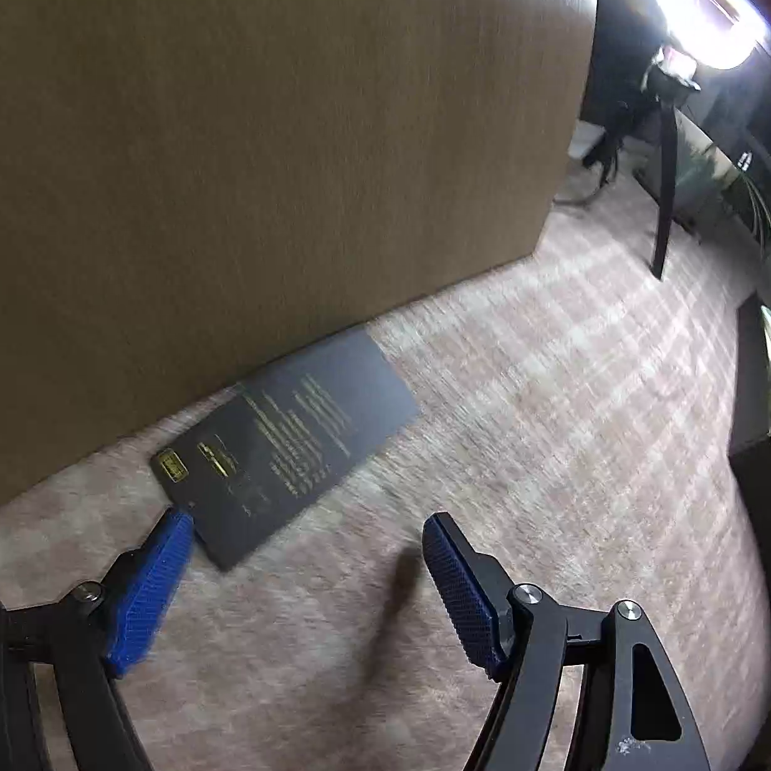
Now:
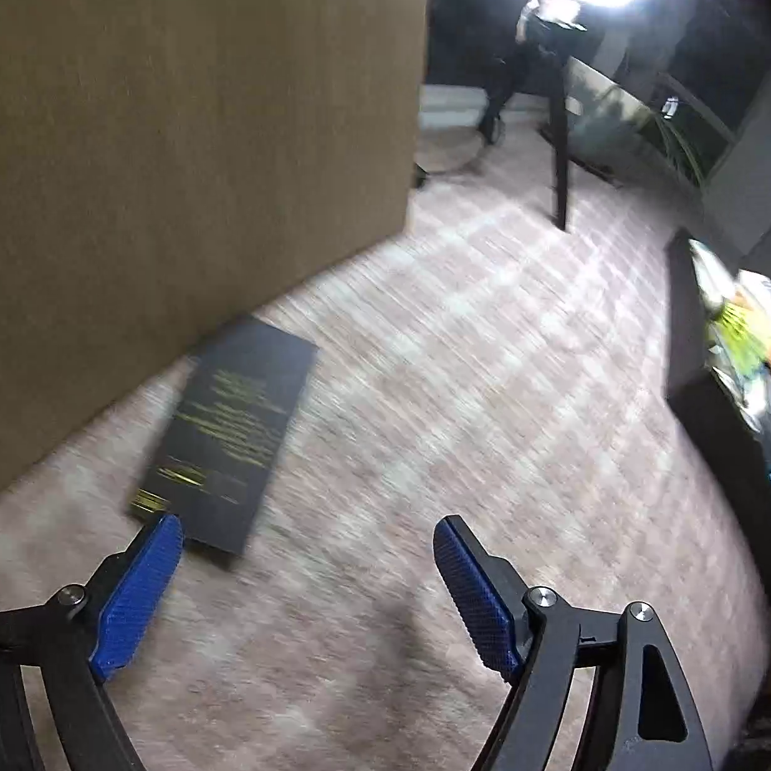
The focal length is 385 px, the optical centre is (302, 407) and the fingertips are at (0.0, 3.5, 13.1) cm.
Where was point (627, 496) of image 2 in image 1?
[692, 543]
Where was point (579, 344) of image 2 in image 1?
[668, 393]
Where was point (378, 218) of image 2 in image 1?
[516, 238]
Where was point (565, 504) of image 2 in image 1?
[646, 540]
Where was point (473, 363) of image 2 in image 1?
[588, 393]
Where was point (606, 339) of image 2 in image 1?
[689, 391]
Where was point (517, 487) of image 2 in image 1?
[613, 518]
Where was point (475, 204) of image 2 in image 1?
[586, 239]
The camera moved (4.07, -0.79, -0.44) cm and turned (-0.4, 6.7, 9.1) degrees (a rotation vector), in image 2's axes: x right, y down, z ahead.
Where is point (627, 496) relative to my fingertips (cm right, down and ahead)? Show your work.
Match in image 1: (692, 543)
Lens distortion: too large to triangulate
Depth by eye ~ 16.1 cm
Right of the camera ~ 19.2 cm
Down from the camera ~ 5.2 cm
From the fingertips = (right, down, depth) - fingertips = (19.2, 5.2, 16.1) - (0.0, 3.5, 13.1) = (19.2, 1.7, 3.0) cm
Between the fingers? no
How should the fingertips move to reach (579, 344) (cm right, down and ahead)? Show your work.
Match in image 1: (668, 393)
Lens distortion: too large to triangulate
Depth by eye ~ 20.0 cm
Right of the camera ~ 18.0 cm
Down from the camera ~ -4.1 cm
From the fingertips = (right, down, depth) - fingertips = (18.0, -4.1, 20.0) - (0.0, 3.5, 13.1) = (18.0, -7.6, 6.9) cm
Between the fingers? no
